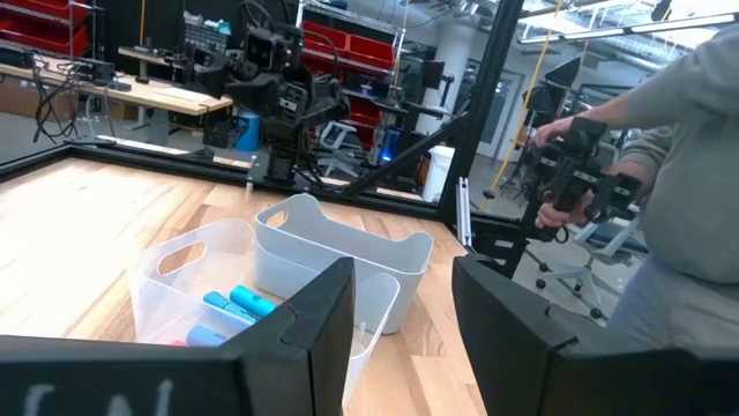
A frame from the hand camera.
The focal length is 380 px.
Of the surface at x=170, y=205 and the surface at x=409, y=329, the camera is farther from the surface at x=170, y=205.
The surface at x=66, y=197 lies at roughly 51 cm from the camera.
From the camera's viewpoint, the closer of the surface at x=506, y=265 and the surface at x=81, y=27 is the surface at x=506, y=265.
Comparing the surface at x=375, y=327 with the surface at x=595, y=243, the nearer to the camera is the surface at x=375, y=327.
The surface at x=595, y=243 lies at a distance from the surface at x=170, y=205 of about 265 cm.
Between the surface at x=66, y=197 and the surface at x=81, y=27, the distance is 440 cm.
